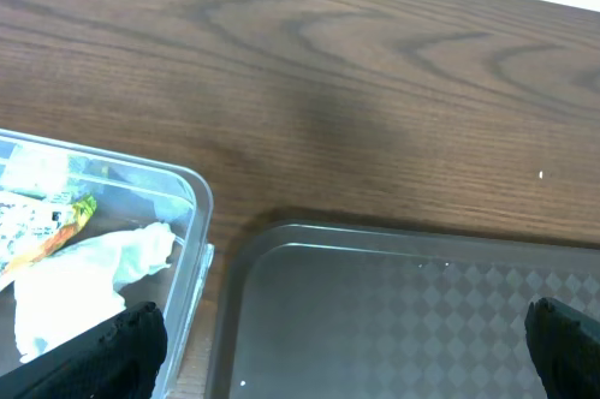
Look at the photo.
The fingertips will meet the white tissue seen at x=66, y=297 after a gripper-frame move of 0.162 m left, 0.089 m down and 0.104 m forward.
